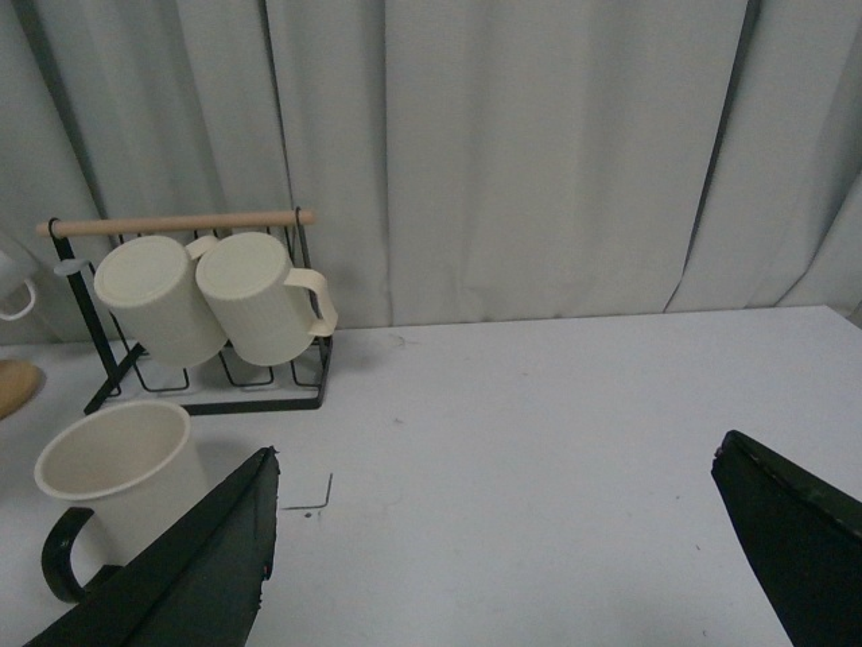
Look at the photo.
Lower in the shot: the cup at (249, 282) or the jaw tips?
the jaw tips
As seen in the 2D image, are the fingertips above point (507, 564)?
yes
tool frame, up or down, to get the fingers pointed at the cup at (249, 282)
down
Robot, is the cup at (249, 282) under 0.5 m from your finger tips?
yes
